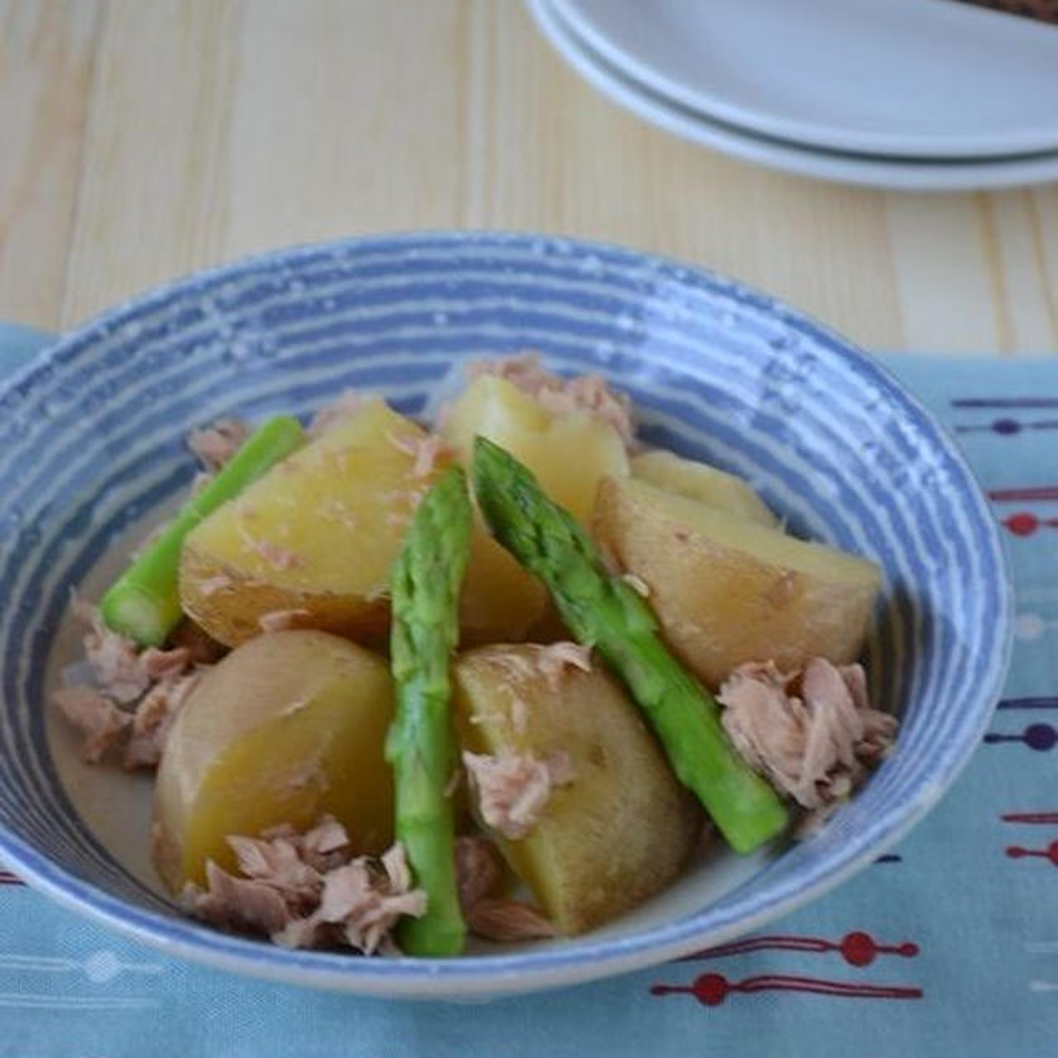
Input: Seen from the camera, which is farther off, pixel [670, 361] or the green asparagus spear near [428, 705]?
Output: pixel [670, 361]
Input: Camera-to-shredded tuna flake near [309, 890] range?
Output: 47.9 cm
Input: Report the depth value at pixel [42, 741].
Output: 52.3 cm
